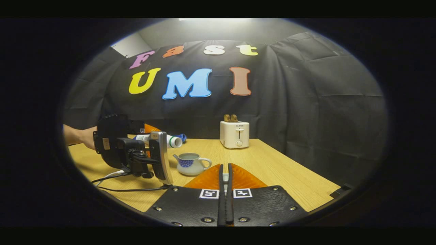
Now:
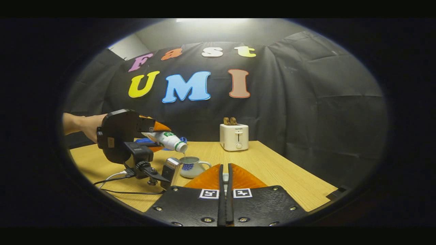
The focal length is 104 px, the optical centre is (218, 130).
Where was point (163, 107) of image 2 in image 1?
[163, 104]
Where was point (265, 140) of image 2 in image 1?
[265, 138]
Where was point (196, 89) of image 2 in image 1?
[197, 86]
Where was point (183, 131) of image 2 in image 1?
[183, 128]
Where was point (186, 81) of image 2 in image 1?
[187, 78]
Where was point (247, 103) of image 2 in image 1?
[248, 101]
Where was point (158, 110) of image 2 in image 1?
[157, 107]
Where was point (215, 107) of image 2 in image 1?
[215, 104]
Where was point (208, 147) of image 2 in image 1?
[208, 144]
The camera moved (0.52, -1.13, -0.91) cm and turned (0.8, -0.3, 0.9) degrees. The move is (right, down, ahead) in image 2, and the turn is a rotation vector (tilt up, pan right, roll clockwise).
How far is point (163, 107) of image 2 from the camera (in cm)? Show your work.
Same point in image 1: (163, 104)
Lens distortion: too large to triangulate
Depth by eye ≈ 70.1 cm
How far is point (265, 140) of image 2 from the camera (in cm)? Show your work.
Same point in image 1: (265, 138)
Lens distortion: too large to triangulate
Depth by eye ≈ 73.2 cm
